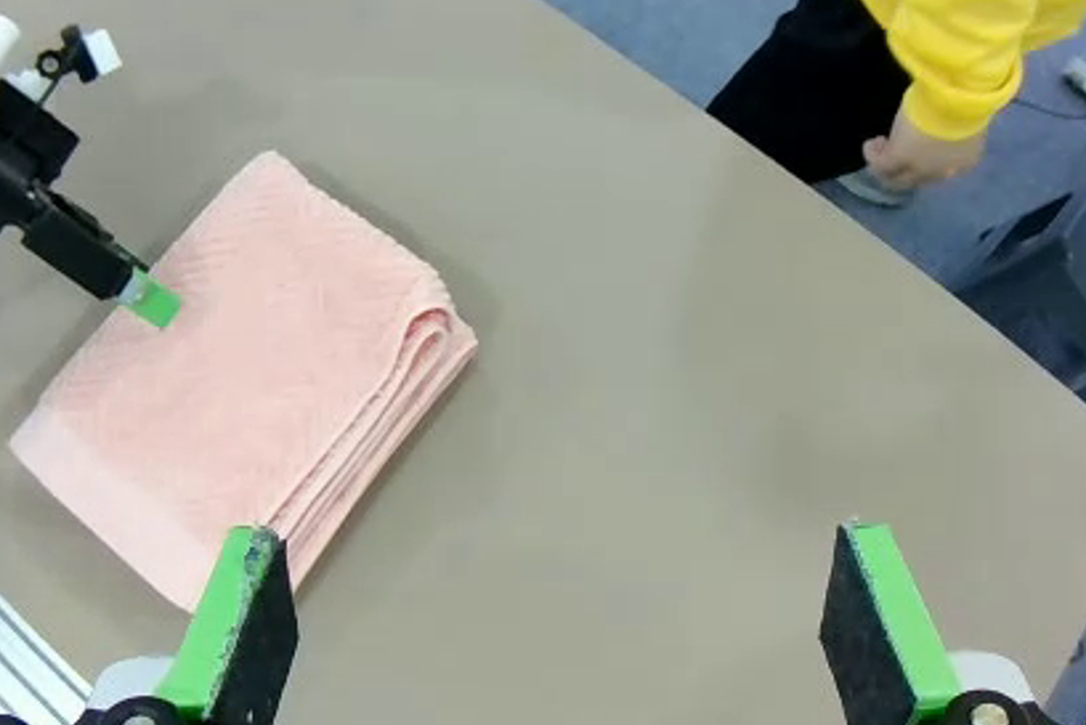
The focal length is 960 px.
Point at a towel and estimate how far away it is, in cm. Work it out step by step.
Position in the image: (258, 378)
Edges: (122, 556), (371, 225)
Size in pixels = √((371 − 122)² + (556 − 225)²) = 414 px
Physical size ≈ 25.9 cm
Distance = focal length × physical size / size in pixels = 960 × 25.9 / 414 = 60.1 cm
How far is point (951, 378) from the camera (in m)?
0.666
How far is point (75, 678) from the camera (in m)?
0.698
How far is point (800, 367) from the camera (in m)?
0.662
